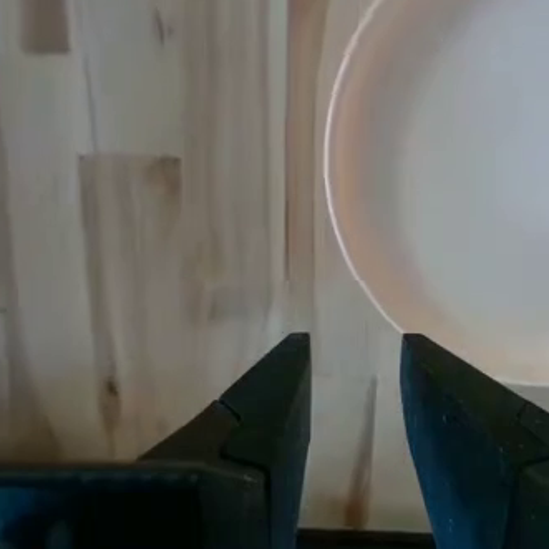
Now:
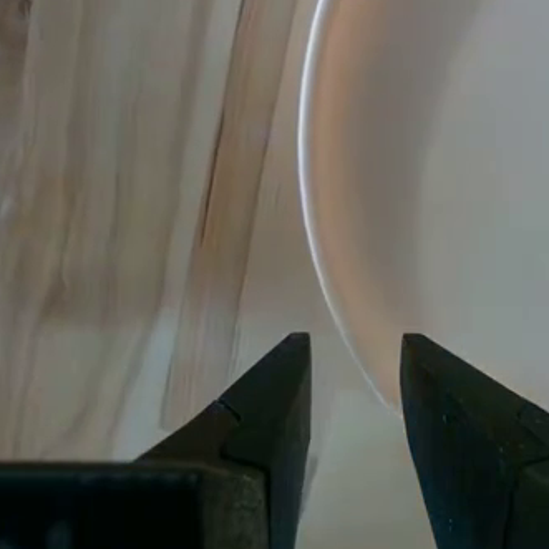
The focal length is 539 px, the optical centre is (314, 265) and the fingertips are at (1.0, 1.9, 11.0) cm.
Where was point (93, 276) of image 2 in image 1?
[232, 290]
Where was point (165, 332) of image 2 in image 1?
[275, 317]
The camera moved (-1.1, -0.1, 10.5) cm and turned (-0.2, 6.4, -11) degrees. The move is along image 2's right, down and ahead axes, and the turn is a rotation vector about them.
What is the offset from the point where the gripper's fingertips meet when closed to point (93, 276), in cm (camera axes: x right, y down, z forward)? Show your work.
Same point in image 1: (232, 290)
Lens distortion: small
Corrected for the turn = (232, 290) rotated by (0.2, -6.4, 11) degrees = (166, 266)
Disparity in x = 166 − 93 = 73 px
Pixels from centre = 166 − 314 = -148 px
Depth = (focal length × move right − pixels from centre × move ahead) / disparity = (539 × (-1.1) − (-148) × 10.5) / 73 = (-592.9 − (-1554)) / 73 = 961.1 / 73 = 13.2 cm
Right of the camera = (x − centre x) × depth / focal length = (93 − 314) × 13.2 / 539 = -5.4 cm
Down from the camera = (y − centre y) × depth / focal length = (276 − 265) × 13.2 / 539 = 0.3 cm
From the fingertips = (right, down, depth) − fingertips = (-5.4, 0.3, 13.2) − (1.0, 1.9, 11.0) = (-6.4, -1.6, 2.2) cm
Between the fingers? no
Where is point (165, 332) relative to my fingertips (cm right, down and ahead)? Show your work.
Same point in image 1: (275, 317)
Lens distortion: small
Corrected for the turn = (275, 317) rotated by (0.2, -6.4, 11) degrees = (205, 302)
Disparity in x = 205 − 165 = 40 px
Pixels from centre = 205 − 314 = -109 px
Depth = (focal length × move right − pixels from centre × move ahead) / disparity = (539 × (-1.1) − (-109) × 10.5) / 40 = (-592.9 − (-1144.5)) / 40 = 551.6 / 40 = 13.8 cm
Right of the camera = (x − centre x) × depth / focal length = (165 − 314) × 13.8 / 539 = -3.8 cm
Down from the camera = (y − centre y) × depth / focal length = (332 − 265) × 13.8 / 539 = 1.7 cm
From the fingertips = (right, down, depth) − fingertips = (-3.8, 1.7, 13.8) − (1.0, 1.9, 11.0) = (-4.8, -0.2, 2.8) cm
Between the fingers? no
